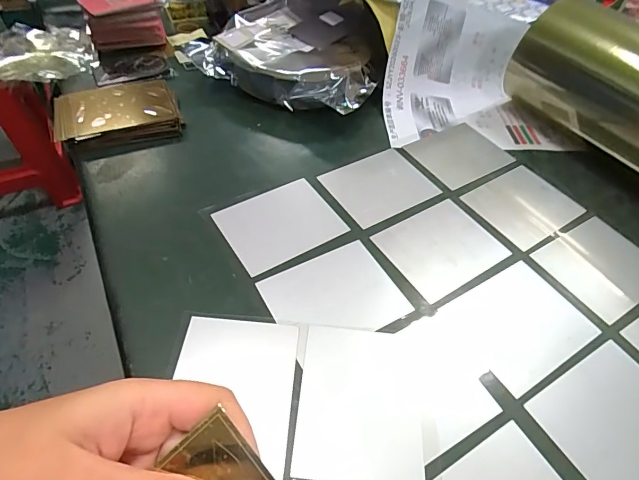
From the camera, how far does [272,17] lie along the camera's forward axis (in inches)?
20.47

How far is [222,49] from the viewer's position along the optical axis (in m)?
0.487

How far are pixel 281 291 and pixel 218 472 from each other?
0.503 ft

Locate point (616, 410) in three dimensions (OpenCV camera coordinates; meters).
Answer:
(0.201, 0.115, 0.274)

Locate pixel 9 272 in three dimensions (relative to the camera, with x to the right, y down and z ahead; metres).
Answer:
(-0.898, 0.095, 1.176)

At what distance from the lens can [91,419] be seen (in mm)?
168

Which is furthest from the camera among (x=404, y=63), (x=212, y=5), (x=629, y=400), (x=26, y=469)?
(x=212, y=5)

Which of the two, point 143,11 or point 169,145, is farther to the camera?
point 143,11

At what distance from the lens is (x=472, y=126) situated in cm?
48.1

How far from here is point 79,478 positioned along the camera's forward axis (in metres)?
0.154

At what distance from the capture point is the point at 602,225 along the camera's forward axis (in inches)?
15.34

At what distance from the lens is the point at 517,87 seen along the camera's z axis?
19.41 inches

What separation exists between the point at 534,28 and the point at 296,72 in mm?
260

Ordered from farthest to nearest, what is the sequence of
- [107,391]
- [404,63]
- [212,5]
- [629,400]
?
1. [212,5]
2. [404,63]
3. [629,400]
4. [107,391]

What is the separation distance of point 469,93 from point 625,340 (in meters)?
0.340

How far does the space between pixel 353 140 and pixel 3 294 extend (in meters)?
1.173

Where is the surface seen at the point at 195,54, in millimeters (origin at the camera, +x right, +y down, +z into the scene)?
(-154, -229, 504)

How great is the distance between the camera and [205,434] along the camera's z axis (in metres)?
0.187

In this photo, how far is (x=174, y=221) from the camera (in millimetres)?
361

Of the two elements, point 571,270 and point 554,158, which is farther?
point 554,158

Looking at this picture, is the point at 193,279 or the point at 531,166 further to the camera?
the point at 531,166

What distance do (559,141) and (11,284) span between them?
1.356 metres

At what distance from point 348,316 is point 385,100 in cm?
29.0
